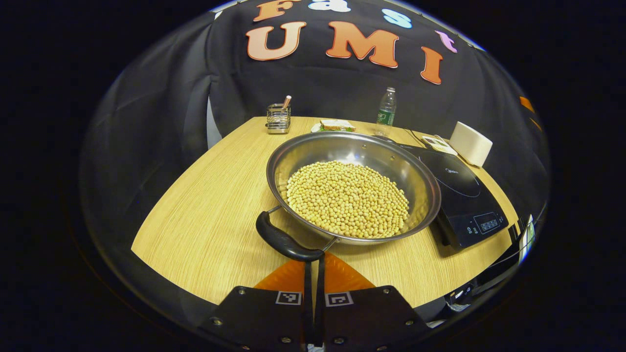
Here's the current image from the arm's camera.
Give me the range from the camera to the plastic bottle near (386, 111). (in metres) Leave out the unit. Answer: 0.471
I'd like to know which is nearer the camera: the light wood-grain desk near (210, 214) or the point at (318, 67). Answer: light wood-grain desk near (210, 214)
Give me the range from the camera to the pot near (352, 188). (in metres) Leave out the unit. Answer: 0.268
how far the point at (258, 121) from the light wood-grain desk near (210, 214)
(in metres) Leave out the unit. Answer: 0.554
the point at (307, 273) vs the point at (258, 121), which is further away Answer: point at (258, 121)
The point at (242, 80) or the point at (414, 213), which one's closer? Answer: point at (414, 213)
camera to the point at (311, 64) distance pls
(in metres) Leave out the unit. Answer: 0.558
